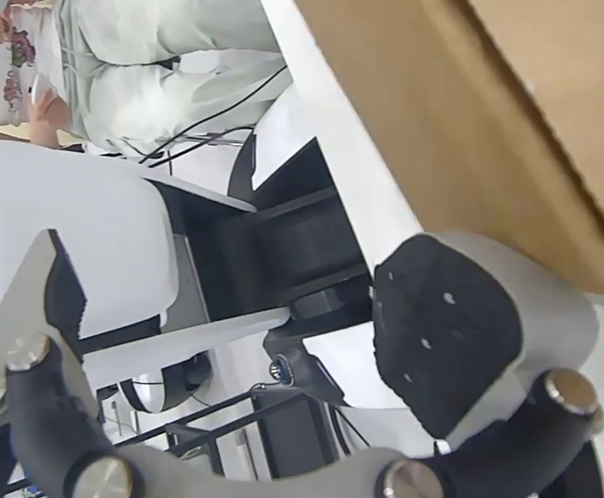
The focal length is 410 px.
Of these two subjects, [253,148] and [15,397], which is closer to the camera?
[15,397]

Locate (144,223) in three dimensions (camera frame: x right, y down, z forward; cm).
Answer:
(-14.8, -2.2, 36.8)

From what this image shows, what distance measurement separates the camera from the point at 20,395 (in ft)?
0.230

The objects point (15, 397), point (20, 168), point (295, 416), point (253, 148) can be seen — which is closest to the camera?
point (15, 397)

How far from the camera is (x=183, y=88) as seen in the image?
2.449 feet

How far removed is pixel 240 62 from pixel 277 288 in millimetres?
432

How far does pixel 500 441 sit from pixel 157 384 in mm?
1698

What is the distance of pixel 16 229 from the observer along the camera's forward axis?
0.286 metres

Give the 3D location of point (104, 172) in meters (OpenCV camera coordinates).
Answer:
(-0.184, -0.069, 0.358)

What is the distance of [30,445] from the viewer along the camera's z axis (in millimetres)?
64

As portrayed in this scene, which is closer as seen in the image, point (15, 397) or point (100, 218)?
point (15, 397)

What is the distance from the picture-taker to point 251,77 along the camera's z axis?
0.745m

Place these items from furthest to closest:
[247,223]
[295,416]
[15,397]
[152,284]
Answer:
[295,416], [247,223], [152,284], [15,397]

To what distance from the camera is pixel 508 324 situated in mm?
78

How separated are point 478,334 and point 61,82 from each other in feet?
3.445

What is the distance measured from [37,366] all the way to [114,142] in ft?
3.108

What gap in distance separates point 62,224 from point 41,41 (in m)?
0.796

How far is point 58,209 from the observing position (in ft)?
1.020

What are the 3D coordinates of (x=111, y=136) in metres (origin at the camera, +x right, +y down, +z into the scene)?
(-0.441, -0.252, 0.881)

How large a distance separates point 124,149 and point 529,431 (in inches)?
38.86

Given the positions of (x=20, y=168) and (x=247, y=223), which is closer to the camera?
(x=20, y=168)

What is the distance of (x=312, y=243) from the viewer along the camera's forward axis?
717 mm

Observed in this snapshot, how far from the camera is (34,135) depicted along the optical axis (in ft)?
2.943
